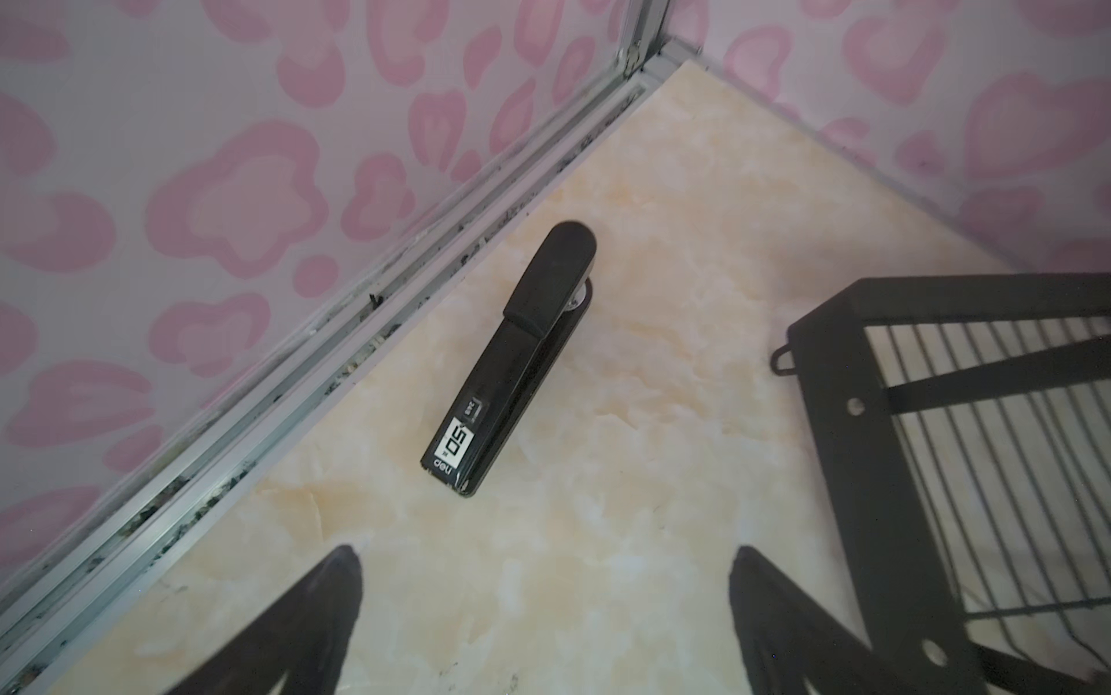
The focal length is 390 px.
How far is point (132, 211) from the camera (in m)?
0.17
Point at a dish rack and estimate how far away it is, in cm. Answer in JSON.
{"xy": [993, 515], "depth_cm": 22.0}
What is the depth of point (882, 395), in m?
0.18
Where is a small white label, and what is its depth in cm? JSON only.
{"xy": [457, 438], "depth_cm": 19.2}
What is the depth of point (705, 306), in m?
0.27
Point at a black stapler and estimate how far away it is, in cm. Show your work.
Location: (550, 300)
Endpoints: (443, 481), (590, 230)
Size in the image = √((590 − 443)² + (481 − 230)²) = 291 px
Actual size ≈ 14.1 cm
Depth = focal length × actual size ÷ size in the image = 390 × 14.1 ÷ 291 = 18.9 cm
